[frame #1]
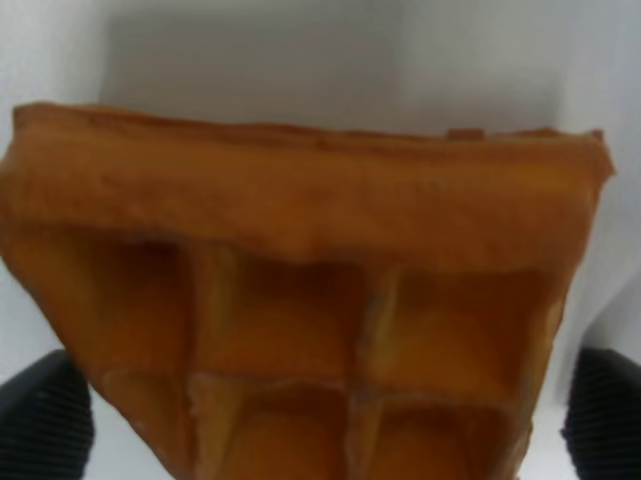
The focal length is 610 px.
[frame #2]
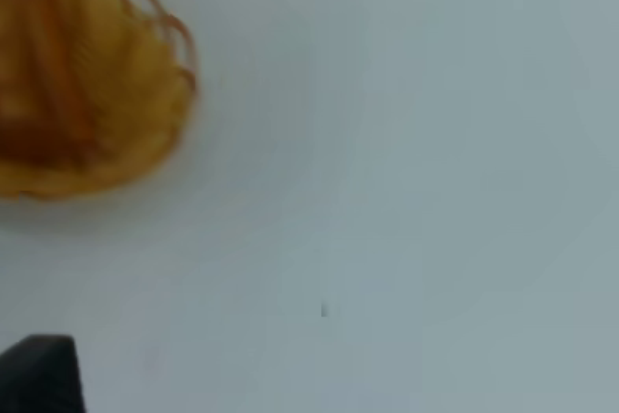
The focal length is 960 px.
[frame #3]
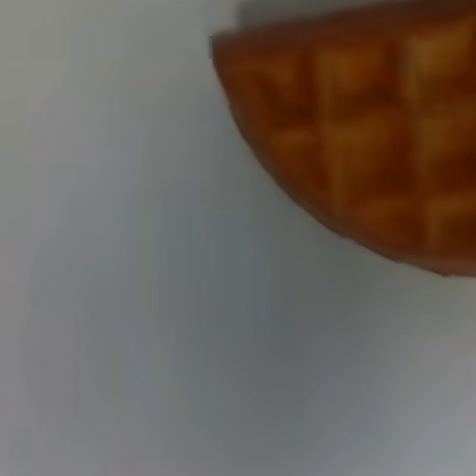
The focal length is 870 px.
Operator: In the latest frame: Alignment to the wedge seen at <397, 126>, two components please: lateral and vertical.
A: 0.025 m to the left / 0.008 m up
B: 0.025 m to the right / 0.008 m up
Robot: B
